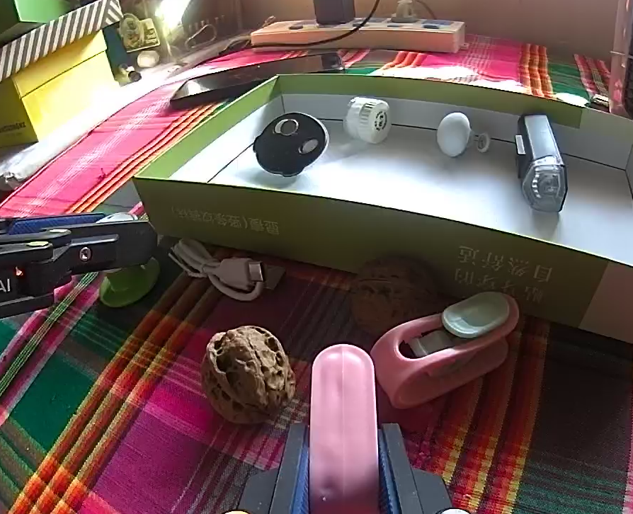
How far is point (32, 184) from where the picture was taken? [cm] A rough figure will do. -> ~34 cm
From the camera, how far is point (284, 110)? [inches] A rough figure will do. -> ~12 in
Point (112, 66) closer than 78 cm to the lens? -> Yep
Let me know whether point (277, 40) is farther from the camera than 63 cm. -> Nope
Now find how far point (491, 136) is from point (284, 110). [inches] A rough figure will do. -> ~6 in
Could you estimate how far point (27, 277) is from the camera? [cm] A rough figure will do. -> ~11 cm
